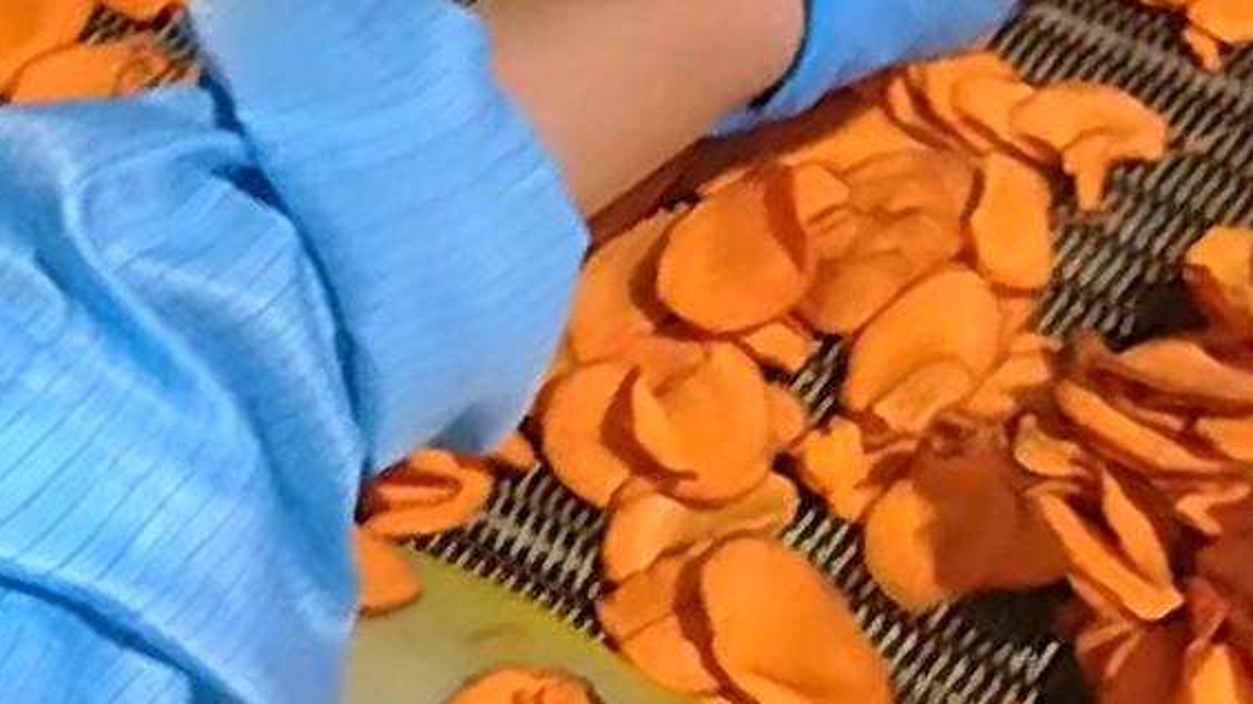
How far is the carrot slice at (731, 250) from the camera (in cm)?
46.7
